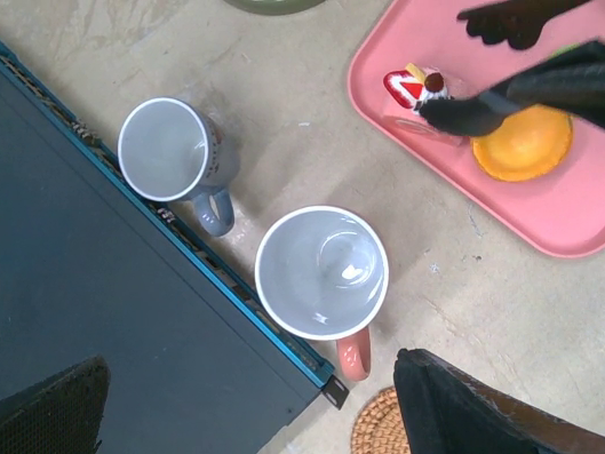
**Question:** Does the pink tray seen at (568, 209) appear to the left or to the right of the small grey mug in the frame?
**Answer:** Right.

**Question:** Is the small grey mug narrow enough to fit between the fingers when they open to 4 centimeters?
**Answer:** Nope.

